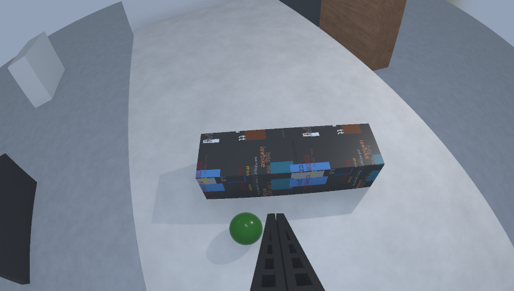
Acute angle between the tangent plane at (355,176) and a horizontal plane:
90°
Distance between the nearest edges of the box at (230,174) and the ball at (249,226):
0.03 m
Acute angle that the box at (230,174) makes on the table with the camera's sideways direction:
2°
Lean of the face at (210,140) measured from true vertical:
90°
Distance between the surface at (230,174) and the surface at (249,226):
0.06 m
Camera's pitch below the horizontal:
52°
